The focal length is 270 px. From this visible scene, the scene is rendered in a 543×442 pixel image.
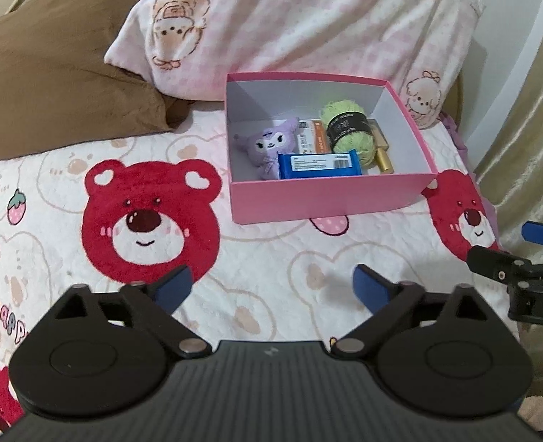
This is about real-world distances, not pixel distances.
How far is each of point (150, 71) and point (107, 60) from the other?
0.078 metres

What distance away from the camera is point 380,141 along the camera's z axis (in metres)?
0.430

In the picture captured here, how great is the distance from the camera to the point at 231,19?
31.1 cm

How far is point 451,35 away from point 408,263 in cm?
43.7

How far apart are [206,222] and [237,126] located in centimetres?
18.6

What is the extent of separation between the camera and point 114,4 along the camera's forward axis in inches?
10.61

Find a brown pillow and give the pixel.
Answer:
(51, 77)

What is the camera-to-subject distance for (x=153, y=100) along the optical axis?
379mm

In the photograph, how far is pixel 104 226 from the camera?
0.352m

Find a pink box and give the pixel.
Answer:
[324,199]

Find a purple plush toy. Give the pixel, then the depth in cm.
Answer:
(267, 145), 39.4 cm

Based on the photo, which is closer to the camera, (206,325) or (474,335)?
(474,335)

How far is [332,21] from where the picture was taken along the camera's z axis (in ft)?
1.092

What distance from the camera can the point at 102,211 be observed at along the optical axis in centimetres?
36.2

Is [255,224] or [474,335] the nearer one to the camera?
[474,335]

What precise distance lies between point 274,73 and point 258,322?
0.357 m

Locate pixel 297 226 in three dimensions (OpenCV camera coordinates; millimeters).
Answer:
(38, 7, 388)

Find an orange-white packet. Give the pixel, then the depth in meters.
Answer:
(313, 140), 0.413 meters

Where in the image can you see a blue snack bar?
(319,165)

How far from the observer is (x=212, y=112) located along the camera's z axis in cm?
46.5

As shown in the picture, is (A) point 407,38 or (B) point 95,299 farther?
(A) point 407,38

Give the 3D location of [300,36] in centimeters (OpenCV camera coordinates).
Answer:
(4.7, -29.1, 35.2)

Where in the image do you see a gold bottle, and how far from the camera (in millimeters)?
[383, 152], 428 millimeters
